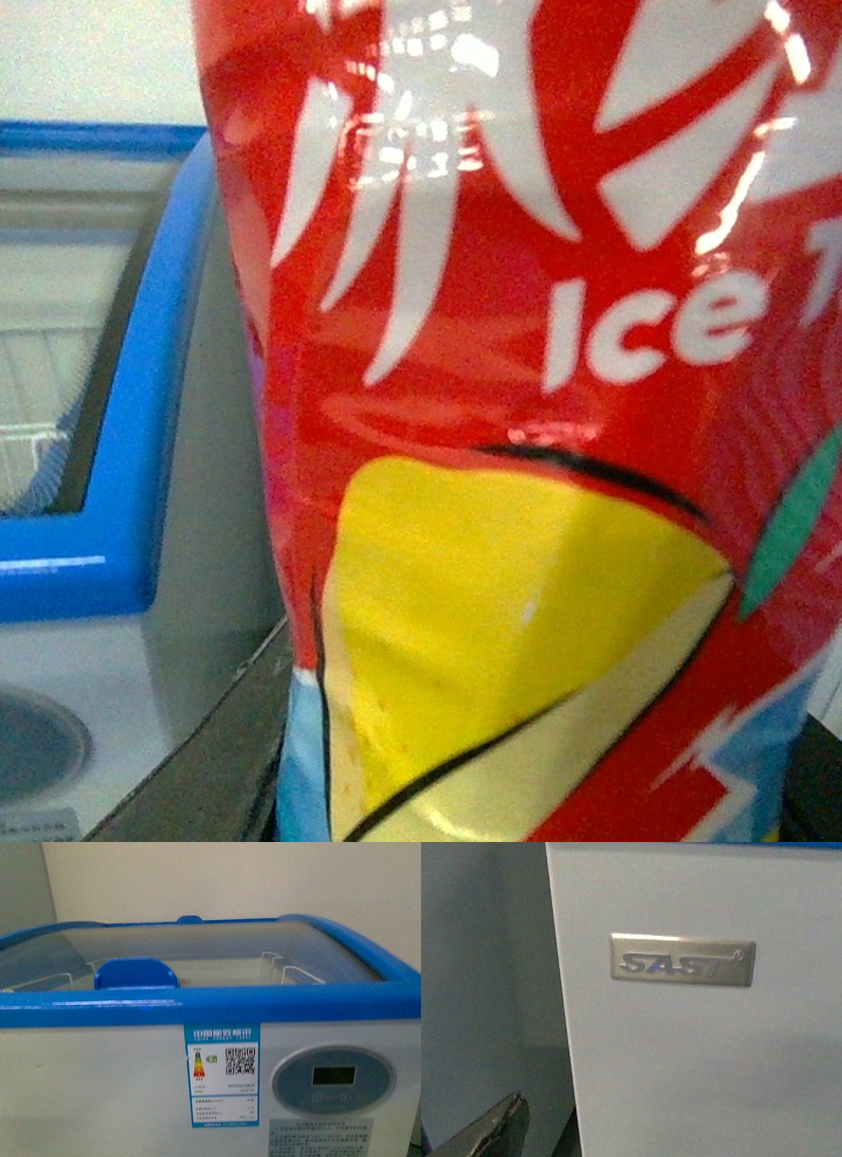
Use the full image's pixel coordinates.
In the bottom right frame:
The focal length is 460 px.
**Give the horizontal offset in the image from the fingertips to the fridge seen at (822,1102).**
right: 0.080 m

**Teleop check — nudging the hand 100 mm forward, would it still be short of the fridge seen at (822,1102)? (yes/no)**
yes

